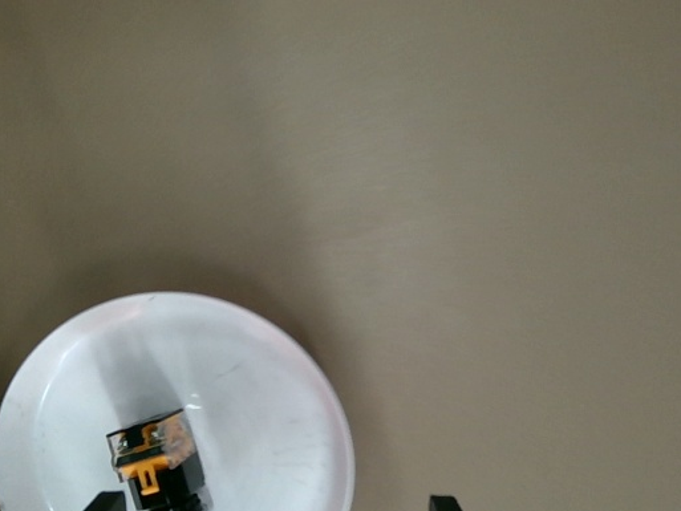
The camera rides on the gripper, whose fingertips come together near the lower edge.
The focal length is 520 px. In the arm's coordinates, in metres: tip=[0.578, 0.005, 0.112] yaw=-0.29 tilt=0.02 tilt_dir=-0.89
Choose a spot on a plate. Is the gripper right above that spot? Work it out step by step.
Plate: at (137, 357)
Going straight down, the gripper lands at: (291, 404)
Offset right in the image ≈ -0.081 m
Offset up in the image ≈ 0.027 m
Image right, in the arm's axes = (cos(yaw), sin(yaw)) = (cos(-0.29), sin(-0.29)) = (0.958, -0.286)
Image up, in the arm's axes = (-sin(yaw), cos(yaw)) = (0.286, 0.958)
Move = offset right × image right + offset up × image up = -0.081 × (0.958, -0.286) + 0.027 × (0.286, 0.958) = (-0.070, 0.049) m
Target = tip + move = (0.578, 0.005) + (-0.070, 0.049) = (0.508, 0.054) m
Distance to move = √((-0.070)² + 0.049²) = 0.085 m
Lined up (within 0.02 m)? 0.085 ≥ 0.02, so no
